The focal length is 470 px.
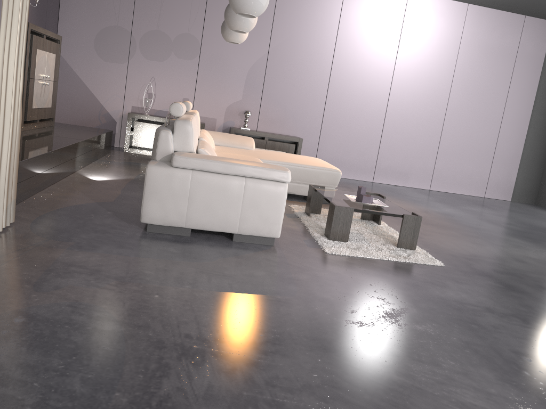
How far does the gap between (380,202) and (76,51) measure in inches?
199

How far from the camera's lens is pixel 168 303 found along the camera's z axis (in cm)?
209

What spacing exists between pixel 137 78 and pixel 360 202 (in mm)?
4407

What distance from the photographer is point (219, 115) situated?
7.16 meters

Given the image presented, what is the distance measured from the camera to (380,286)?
274 cm

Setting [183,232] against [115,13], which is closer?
[183,232]

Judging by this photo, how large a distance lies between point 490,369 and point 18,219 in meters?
2.71

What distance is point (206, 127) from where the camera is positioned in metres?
7.16

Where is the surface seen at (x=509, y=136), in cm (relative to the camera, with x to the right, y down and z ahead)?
(394, -75, 787)

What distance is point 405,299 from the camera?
2605 millimetres

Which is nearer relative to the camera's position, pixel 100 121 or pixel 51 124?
pixel 51 124

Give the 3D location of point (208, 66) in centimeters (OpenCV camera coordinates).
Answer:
(-96, -171, 701)

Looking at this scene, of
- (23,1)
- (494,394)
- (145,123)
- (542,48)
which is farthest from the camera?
(542,48)

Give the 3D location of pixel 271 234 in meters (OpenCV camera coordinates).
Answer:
(-0.01, 0.36, 3.18)

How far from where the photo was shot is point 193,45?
693 centimetres

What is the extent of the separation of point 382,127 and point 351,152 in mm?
635

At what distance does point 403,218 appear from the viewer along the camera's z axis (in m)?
3.60

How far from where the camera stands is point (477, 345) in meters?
2.16

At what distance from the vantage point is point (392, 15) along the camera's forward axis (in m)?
7.26

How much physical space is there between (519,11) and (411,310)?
264 inches

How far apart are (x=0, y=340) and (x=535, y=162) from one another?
8431mm

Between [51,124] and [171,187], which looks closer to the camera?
[171,187]

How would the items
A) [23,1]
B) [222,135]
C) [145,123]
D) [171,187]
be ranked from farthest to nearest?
1. [145,123]
2. [222,135]
3. [171,187]
4. [23,1]
